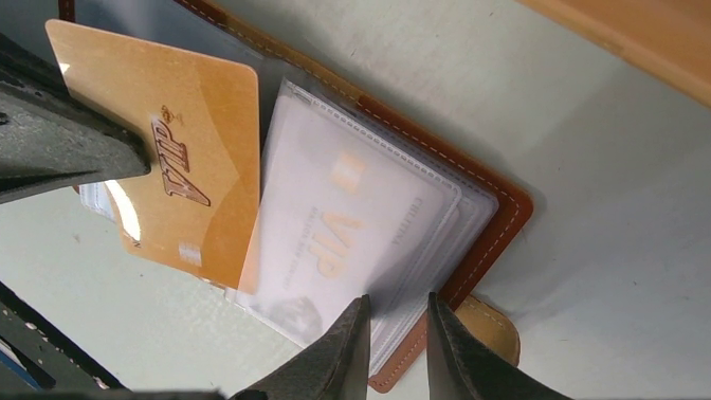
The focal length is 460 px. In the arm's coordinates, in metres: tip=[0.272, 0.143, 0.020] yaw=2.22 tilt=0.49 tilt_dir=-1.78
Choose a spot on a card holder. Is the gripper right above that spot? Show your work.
Card holder: pixel (251, 44)
Going straight down, the gripper lands at: (398, 305)
Error right in the picture: about -0.045 m
Error up in the picture: about 0.076 m
Picture right, in the arm's axes = (cos(yaw), sin(yaw)) = (cos(2.22), sin(2.22)) = (-0.605, 0.797)
Picture up, in the arm's axes = (-sin(yaw), cos(yaw)) = (-0.797, -0.605)
Move = error right * picture right + error up * picture up = -0.045 * (-0.605, 0.797) + 0.076 * (-0.797, -0.605) = (-0.033, -0.082) m
Target = tip + move = (0.272, 0.143) + (-0.033, -0.082) = (0.239, 0.061) m
Length of the move = sqrt((-0.033)^2 + (-0.082)^2) = 0.088 m
Lined up (within 0.02 m)? 0.088 >= 0.02, so no
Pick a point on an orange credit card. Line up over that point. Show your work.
Orange credit card: pixel (179, 94)
Going straight down, the gripper lands at: (398, 305)
Error right in the picture: about -0.057 m
Error up in the picture: about 0.066 m
Picture right, in the arm's axes = (cos(yaw), sin(yaw)) = (cos(2.22), sin(2.22)) = (-0.605, 0.797)
Picture up, in the arm's axes = (-sin(yaw), cos(yaw)) = (-0.797, -0.605)
Move = error right * picture right + error up * picture up = -0.057 * (-0.605, 0.797) + 0.066 * (-0.797, -0.605) = (-0.018, -0.085) m
Target = tip + move = (0.272, 0.143) + (-0.018, -0.085) = (0.254, 0.058) m
Length of the move = sqrt((-0.018)^2 + (-0.085)^2) = 0.087 m
Lined up to begin with (within 0.02 m)? 0.087 >= 0.02, so no
